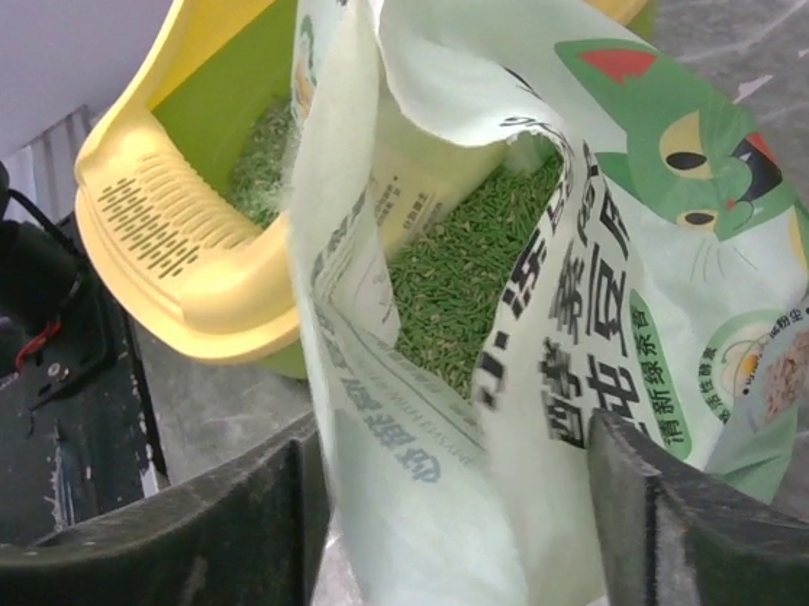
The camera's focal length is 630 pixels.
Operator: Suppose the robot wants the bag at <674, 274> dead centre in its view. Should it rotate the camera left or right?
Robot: right
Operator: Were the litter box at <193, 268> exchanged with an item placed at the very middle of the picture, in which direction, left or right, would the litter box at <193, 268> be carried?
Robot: right
